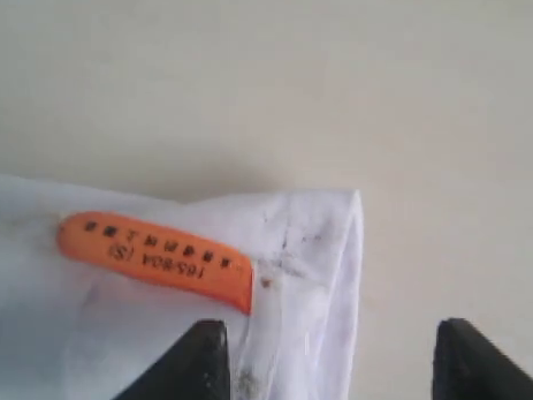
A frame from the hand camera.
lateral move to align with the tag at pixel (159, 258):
left: 4.7 cm
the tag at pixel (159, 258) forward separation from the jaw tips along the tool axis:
3.9 cm
